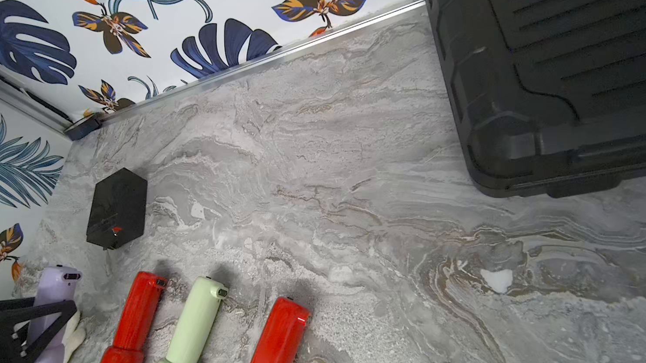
How wide is the black box @ 119,202, so I know how far to open the claw (inches)? Round it.
=> 3 inches
What's the range from the camera to the black box @ 119,202 (inches)? Round it.
=> 17 inches
